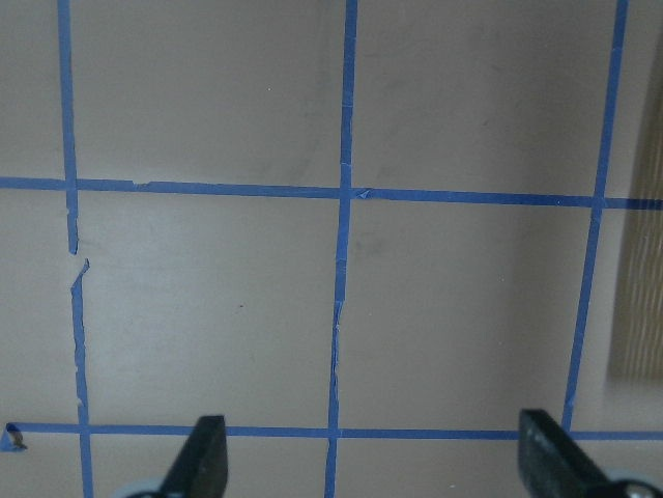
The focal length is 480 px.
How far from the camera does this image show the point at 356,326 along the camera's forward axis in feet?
1.54

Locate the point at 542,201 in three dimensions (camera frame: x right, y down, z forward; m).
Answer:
(0.197, -0.044, 0.454)

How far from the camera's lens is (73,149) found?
42.7 cm

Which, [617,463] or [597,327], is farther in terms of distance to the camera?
[617,463]

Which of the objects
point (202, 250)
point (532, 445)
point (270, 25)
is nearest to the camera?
point (532, 445)

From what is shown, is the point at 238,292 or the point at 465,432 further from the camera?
the point at 465,432

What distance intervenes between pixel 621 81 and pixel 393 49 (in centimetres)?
21.0

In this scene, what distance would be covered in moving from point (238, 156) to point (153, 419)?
0.897 ft

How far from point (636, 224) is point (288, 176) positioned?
0.34 m

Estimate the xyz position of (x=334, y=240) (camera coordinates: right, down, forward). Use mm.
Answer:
(0, -8, 453)

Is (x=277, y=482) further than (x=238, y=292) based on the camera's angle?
Yes

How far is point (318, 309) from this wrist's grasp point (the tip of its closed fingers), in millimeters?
306

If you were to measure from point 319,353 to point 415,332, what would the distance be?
9.7 cm

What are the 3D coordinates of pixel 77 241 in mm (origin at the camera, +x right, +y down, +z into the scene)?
(-236, -7, 442)

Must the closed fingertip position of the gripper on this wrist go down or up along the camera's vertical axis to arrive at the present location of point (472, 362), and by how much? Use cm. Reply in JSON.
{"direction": "down", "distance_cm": 5.6}

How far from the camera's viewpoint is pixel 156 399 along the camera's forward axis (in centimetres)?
47.5

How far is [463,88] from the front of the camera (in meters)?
0.43

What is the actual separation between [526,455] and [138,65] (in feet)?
1.37

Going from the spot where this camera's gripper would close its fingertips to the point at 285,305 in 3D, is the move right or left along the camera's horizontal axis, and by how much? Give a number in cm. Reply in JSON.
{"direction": "left", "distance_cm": 5.8}

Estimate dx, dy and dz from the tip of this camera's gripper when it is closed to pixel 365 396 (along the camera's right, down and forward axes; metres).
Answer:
(0.020, 0.091, 0.324)

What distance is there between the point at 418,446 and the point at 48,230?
16.37 inches

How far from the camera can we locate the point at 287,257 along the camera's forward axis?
17.88 inches

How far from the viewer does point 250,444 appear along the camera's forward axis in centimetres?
48.9

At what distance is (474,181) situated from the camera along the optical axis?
1.469 ft

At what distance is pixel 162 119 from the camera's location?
16.75 inches

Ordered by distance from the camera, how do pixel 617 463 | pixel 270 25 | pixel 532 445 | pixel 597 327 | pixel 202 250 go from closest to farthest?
1. pixel 532 445
2. pixel 270 25
3. pixel 202 250
4. pixel 597 327
5. pixel 617 463

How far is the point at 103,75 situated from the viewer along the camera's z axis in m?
0.42
